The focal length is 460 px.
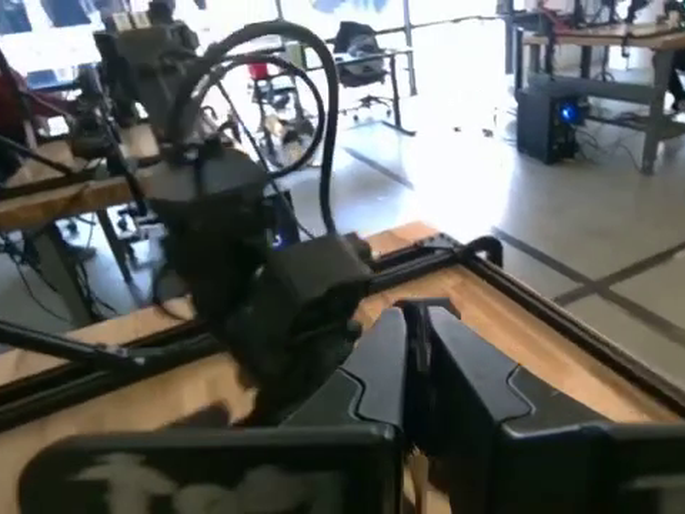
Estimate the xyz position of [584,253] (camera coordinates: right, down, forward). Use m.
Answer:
(1.189, -0.018, 2.201)

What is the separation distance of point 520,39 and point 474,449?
13.743 feet

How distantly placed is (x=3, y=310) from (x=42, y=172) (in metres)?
0.84

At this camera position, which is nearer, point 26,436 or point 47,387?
point 26,436

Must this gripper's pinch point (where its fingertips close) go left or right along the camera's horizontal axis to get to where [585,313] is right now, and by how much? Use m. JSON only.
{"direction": "right", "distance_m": 0.973}

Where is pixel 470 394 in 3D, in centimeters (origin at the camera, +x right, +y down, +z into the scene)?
(1.9, 2.1, 6.9)

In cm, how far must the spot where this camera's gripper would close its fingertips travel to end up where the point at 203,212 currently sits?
17.8

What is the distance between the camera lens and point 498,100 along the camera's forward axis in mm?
4374

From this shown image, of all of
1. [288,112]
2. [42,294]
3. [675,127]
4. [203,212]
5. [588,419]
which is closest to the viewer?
[588,419]

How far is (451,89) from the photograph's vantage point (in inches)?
192.62

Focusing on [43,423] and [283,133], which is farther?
[283,133]

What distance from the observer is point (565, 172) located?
3086 millimetres

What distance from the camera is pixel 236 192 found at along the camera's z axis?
0.26m

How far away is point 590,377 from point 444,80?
4.85 metres

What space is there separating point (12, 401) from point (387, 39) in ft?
15.79

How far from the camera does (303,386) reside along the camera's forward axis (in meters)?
0.26

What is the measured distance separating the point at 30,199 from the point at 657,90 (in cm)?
326.2

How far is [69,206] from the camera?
144.5 cm

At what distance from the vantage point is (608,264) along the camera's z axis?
2083mm

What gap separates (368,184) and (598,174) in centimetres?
156.9

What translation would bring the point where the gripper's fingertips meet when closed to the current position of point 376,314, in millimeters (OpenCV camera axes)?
(30, 65, 563)

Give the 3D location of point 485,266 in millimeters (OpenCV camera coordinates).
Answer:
(225, 14, 714)

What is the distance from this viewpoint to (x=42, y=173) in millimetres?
1648

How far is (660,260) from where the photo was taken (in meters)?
2.05

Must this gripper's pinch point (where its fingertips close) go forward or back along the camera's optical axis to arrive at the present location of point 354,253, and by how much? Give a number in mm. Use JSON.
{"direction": "forward", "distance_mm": 147}

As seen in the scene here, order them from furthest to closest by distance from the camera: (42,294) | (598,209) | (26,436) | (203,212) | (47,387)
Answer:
(598,209) > (42,294) > (47,387) > (26,436) > (203,212)

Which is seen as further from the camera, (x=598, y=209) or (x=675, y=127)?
(x=675, y=127)
